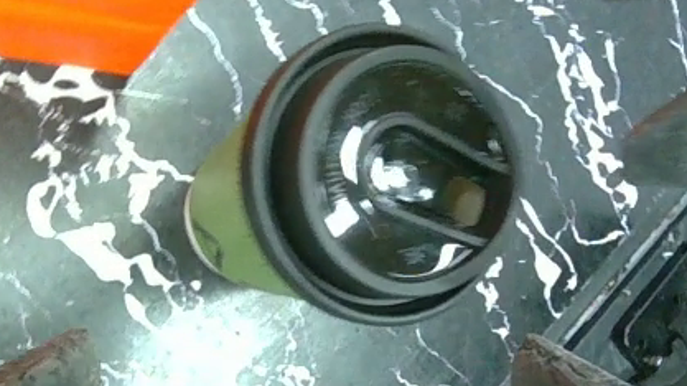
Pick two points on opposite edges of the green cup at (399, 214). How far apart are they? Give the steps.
Actual size ≈ 8.0 cm
Opposite edges: (255, 101), (478, 276)
Size in the image = √((478 - 255)² + (276 - 101)²) = 283 px
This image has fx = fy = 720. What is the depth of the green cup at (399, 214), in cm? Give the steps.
Depth = focal length · actual size / size in the image = 720 · 8.0 / 283 = 20.4 cm
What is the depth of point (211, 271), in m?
0.303
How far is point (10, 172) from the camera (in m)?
0.270
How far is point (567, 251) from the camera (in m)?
0.396
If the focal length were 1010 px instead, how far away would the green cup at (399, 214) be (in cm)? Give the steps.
Depth = focal length · actual size / size in the image = 1010 · 8.0 / 283 = 28.6 cm
